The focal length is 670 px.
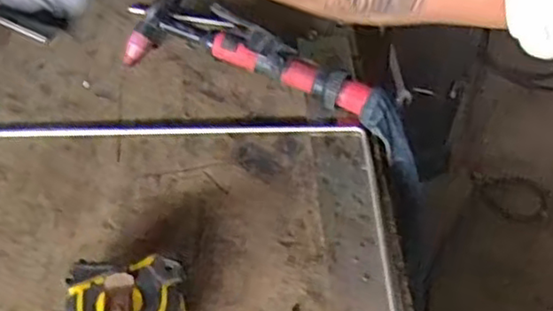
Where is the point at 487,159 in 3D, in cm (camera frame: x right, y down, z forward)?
(45.1, 0.7, 143.2)

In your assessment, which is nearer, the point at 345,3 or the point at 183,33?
the point at 345,3

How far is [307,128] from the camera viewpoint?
0.522 meters

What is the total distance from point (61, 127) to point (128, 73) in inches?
2.93

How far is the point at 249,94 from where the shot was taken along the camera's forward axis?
548 millimetres

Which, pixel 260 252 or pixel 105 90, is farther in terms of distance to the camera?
pixel 105 90

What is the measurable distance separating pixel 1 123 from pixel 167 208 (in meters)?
0.160

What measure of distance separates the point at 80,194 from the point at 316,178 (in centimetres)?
17.5

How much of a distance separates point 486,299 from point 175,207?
0.903 m

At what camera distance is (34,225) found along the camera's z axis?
1.549ft

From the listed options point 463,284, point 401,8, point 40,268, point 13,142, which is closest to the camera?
point 401,8

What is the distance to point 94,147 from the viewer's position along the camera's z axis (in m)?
0.514

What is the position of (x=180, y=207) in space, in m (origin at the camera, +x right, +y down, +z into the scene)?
(-0.070, 0.038, 0.482)

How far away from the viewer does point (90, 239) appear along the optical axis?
46.5 cm

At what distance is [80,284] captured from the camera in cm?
40.9

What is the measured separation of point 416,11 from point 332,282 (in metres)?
0.196

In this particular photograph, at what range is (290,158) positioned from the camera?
0.512m

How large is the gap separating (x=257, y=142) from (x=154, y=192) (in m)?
0.088

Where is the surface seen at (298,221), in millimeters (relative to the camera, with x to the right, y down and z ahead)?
(15, 47, 474)

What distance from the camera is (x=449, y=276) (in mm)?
1250

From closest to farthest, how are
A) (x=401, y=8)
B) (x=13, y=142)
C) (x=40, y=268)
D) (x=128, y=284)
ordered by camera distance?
(x=401, y=8), (x=128, y=284), (x=40, y=268), (x=13, y=142)

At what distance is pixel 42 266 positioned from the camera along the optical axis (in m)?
0.452

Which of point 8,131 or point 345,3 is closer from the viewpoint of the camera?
point 345,3
